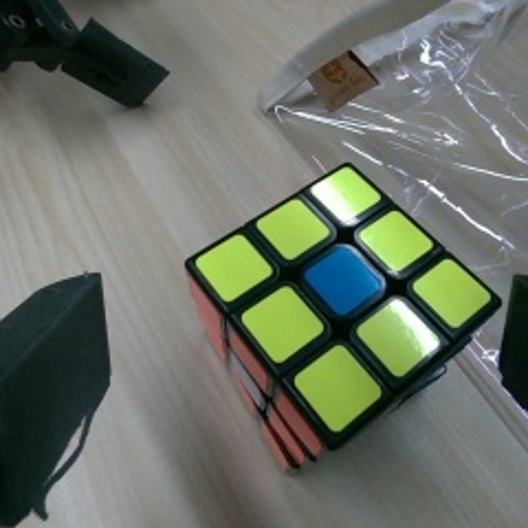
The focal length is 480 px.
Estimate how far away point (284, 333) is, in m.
0.11
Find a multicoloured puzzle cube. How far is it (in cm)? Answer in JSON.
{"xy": [344, 304], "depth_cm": 11.3}
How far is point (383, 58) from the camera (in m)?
0.25
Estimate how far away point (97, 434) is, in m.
0.15
